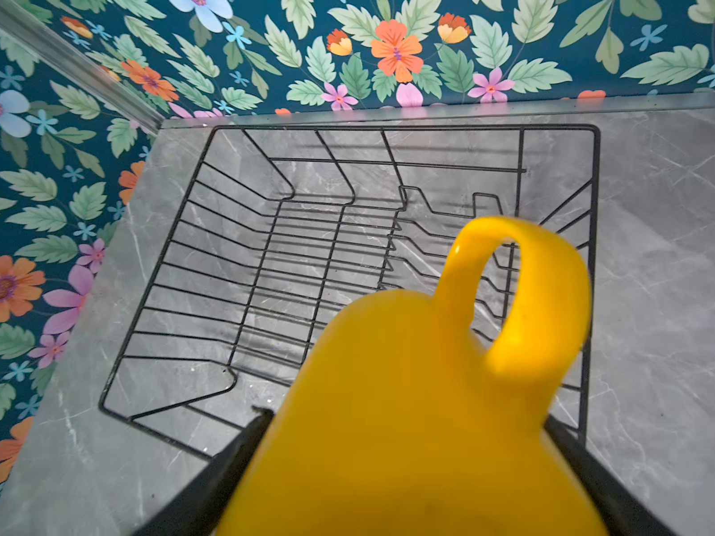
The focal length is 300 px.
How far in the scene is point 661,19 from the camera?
0.257 m

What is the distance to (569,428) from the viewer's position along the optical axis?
0.872 feet

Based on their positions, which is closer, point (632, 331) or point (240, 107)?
point (632, 331)

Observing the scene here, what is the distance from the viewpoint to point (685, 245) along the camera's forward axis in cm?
26.1

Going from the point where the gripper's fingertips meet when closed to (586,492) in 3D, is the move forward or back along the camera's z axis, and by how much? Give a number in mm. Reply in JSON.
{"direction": "back", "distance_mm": 34}

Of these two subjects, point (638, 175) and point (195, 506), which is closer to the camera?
point (195, 506)

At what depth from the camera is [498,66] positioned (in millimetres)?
364

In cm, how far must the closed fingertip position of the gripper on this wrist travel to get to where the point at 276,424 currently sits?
4.4

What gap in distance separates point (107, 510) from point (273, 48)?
0.648 meters

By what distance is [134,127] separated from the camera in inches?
28.83

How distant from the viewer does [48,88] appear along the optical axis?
615 millimetres

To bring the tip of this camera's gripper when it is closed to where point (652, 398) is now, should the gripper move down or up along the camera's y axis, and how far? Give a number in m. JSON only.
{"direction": "down", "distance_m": 0.068}

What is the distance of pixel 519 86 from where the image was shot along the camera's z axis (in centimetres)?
37.8

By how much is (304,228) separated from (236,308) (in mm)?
150

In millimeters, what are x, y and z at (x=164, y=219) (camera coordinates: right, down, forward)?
(-347, -86, 609)

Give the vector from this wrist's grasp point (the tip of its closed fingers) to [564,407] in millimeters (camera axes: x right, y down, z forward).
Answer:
(193, 83, 181)

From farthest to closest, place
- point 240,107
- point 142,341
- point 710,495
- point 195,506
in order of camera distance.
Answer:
point 240,107 > point 142,341 > point 710,495 > point 195,506

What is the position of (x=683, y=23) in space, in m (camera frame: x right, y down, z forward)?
(0.332, -0.236, 0.252)

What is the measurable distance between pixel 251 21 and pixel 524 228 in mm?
508

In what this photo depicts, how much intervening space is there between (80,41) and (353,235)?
0.581 m

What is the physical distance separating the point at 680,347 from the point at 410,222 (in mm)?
306

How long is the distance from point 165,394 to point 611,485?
1.830 ft

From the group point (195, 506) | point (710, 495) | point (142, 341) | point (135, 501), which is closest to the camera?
point (195, 506)

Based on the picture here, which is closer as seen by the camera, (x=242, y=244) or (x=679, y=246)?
(x=679, y=246)

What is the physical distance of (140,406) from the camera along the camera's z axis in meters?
0.506

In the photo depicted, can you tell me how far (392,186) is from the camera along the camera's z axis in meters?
0.424

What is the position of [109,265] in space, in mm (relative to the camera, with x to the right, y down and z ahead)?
(-450, -6, 632)
